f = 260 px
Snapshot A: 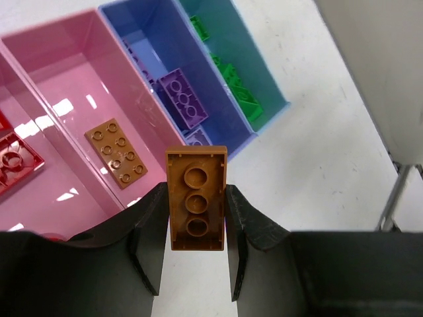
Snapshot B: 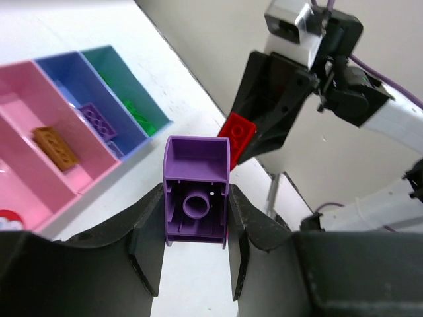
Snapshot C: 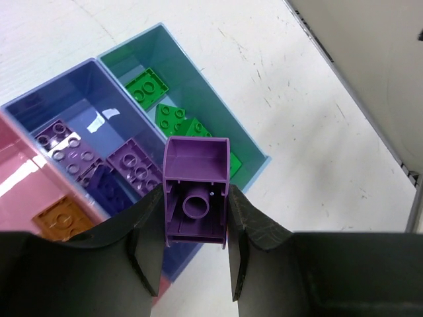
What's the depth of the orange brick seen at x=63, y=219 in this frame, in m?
0.216 m
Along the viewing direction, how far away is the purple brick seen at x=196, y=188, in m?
0.132 m
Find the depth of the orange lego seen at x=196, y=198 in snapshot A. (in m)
0.146 m
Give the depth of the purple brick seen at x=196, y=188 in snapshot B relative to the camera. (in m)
0.133 m
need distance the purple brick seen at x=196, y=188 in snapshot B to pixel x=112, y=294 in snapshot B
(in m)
0.073 m
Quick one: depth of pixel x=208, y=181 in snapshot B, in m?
0.126 m
